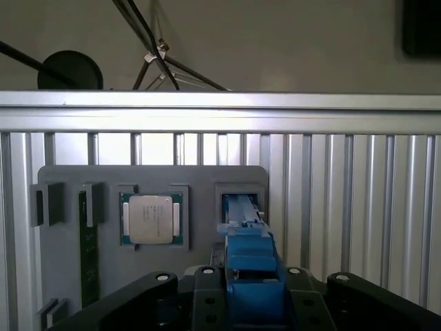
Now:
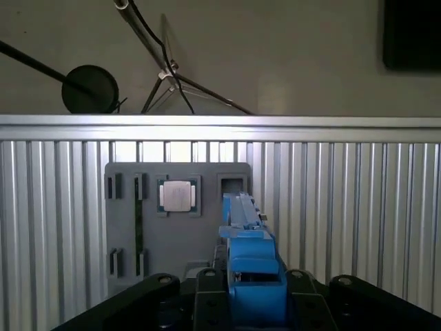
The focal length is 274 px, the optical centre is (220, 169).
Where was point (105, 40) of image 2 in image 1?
[87, 23]
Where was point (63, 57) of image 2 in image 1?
[39, 42]
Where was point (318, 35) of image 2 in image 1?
[329, 17]
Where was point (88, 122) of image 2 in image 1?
[12, 103]
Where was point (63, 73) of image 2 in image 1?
[40, 60]
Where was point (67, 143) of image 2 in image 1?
out of view
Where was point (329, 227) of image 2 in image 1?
[385, 262]
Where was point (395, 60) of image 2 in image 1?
[417, 45]
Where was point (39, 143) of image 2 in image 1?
out of view
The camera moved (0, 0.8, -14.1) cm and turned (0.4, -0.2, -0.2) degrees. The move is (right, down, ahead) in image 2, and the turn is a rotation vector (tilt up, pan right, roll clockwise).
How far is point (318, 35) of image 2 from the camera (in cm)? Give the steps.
Same point in image 1: (329, 17)
Lens distortion: small
Without the rotation = (329, 17) rotated by (-0.4, 0.2, 0.2) degrees = (330, 20)
Shift in y = 20 - 35 = -15 px
Pixels from centre = 20 - 169 = -149 px
Depth = (focal length * move down - pixels from centre * move ahead) / shift = (274 * 0.8 - (-149) * (-14.1)) / (-15) = (219.2 - 2100.9) / (-15) = -1881.7 / (-15) = 125.4 cm
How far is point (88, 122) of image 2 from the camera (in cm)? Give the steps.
Same point in image 1: (12, 103)
Lens distortion: small
Without the rotation = (12, 103) rotated by (-0.4, 0.2, 0.2) degrees = (14, 104)
Shift in x = 14 - 88 = -74 px
Pixels from centre = 14 - 220 = -206 px
Depth = (focal length * move right - pixels from centre * move ahead) / shift = (274 * 0 - (-206) * (-14.1)) / (-74) = (0 - 2904.6) / (-74) = -2904.6 / (-74) = 39.3 cm
